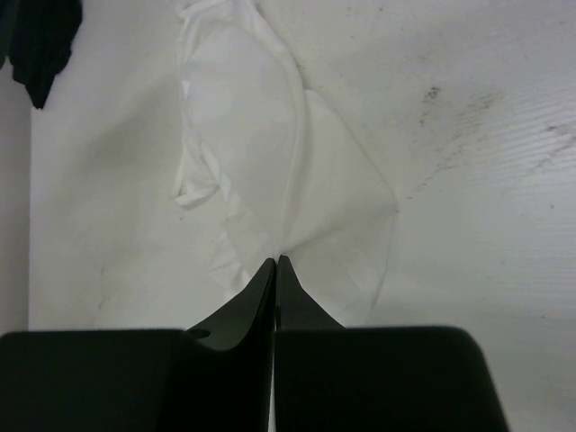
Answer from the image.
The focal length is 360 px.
Query: Figure out whether the rumpled white camisole at (261, 153) or the black garment at (40, 40) is nearer the camera.
Result: rumpled white camisole
Query: Relative to the camera, is pixel (232, 258) farther off than pixel (406, 161)? (Y/N)
Result: Y
Query: Which object has the greater depth, the table at (468, 179) or the clothes at (243, 135)?
Result: clothes
Query: farther from camera: pixel (504, 346) or pixel (8, 299)?
Result: pixel (8, 299)
Query: Could you figure out which of pixel (547, 190) and pixel (1, 202) is farther away?
Result: pixel (1, 202)
